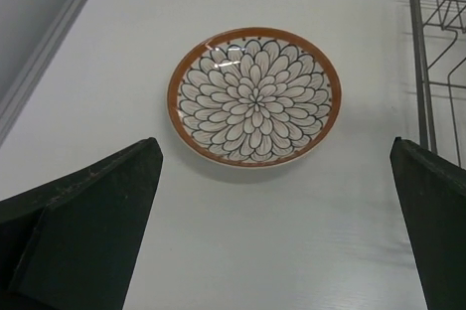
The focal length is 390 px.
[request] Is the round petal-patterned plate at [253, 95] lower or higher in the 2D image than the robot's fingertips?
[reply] higher
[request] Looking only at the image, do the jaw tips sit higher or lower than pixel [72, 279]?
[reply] higher
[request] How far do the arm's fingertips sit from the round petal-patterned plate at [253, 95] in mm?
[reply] 344
